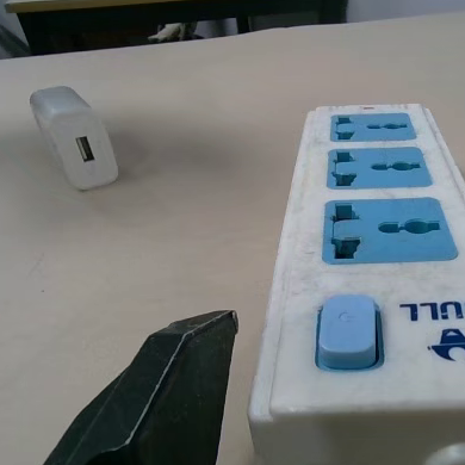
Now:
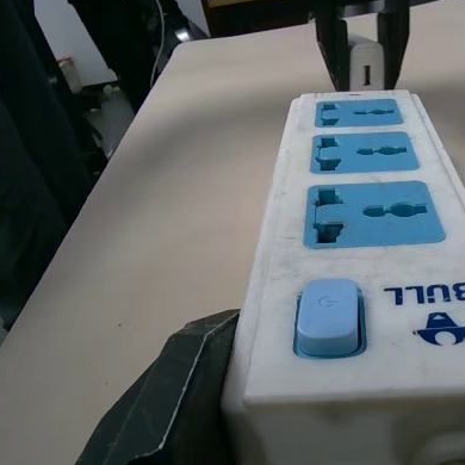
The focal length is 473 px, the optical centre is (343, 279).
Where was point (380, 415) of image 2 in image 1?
moved
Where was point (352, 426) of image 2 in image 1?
moved
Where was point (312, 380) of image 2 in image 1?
moved
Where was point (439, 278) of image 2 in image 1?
moved
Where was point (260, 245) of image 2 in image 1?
moved
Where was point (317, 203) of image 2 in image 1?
moved
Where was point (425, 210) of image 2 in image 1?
moved
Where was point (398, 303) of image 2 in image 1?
moved
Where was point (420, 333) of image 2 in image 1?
moved
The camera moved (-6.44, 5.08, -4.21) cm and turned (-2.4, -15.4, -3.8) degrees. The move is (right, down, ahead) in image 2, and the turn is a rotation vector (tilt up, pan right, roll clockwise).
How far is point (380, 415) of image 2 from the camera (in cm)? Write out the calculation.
Same point in image 1: it moved, so can't triangulate
Depth by eye ~ 7.2 cm
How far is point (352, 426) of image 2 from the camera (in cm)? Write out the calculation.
Same point in image 1: it moved, so can't triangulate
Depth by eye ~ 7.2 cm
